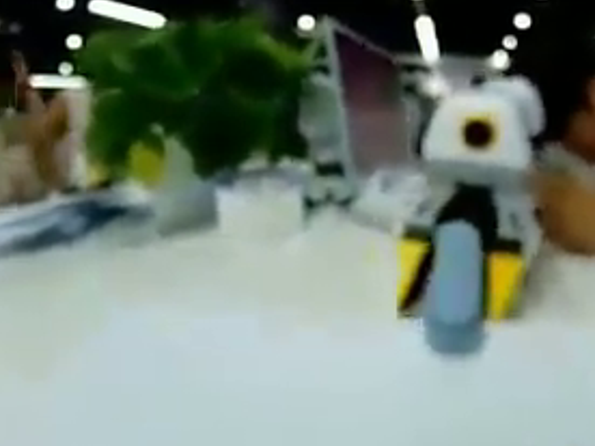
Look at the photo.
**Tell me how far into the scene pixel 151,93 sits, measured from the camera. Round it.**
It's about 0.45 m away.

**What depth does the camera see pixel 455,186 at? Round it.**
0.32 m, roughly.

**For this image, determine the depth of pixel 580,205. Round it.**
I'd estimate 0.36 m.

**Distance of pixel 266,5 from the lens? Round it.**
Roughly 1.91 m from the viewpoint.

